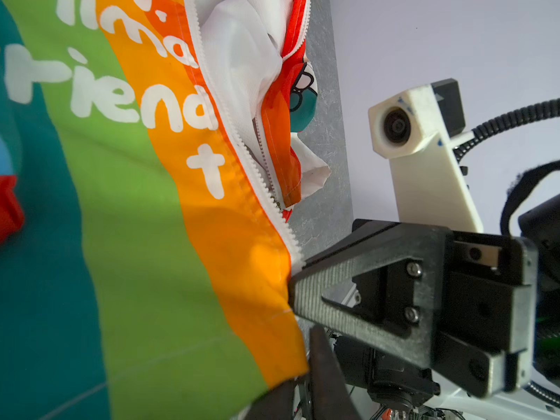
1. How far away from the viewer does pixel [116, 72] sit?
Maybe 11.9 cm.
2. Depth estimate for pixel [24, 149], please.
Pixel [24, 149] sits about 9.0 cm away.
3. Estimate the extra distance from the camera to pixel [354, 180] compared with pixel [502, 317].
That's about 52.5 cm.
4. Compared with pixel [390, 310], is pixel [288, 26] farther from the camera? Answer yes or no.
Yes
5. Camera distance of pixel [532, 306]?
Its depth is about 9.0 cm.
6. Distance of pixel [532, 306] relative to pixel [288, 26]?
Around 30.0 cm, point to point.
